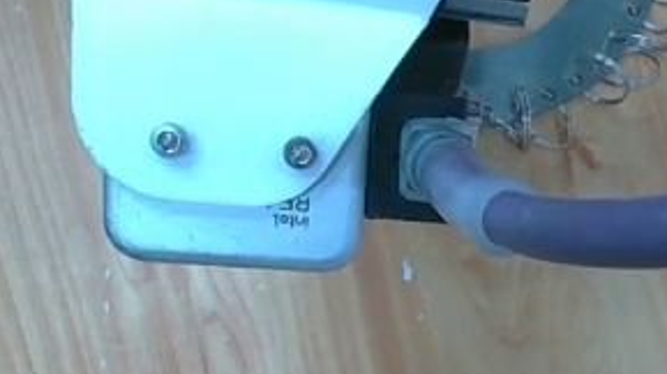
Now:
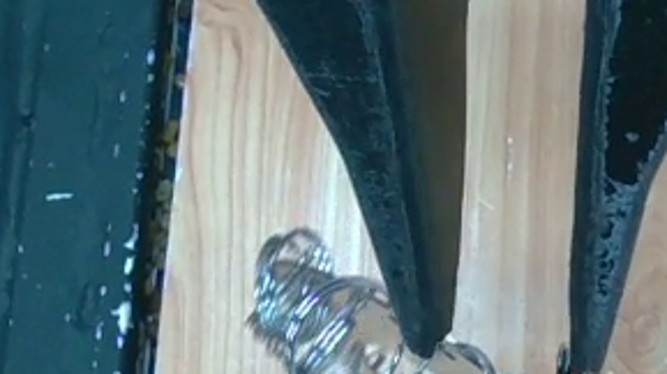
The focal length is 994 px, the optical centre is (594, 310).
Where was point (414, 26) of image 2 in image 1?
moved
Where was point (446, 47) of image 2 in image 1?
moved
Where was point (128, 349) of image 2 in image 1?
out of view
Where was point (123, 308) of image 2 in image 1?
out of view
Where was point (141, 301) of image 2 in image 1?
out of view
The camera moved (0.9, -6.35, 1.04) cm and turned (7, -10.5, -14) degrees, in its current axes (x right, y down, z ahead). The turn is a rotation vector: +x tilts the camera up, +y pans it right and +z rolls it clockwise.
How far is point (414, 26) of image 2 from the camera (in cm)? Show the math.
In image 1: it moved, so can't triangulate
Depth by eye ≈ 11.2 cm
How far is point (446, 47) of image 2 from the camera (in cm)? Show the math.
In image 1: it moved, so can't triangulate
Depth by eye ≈ 12.9 cm
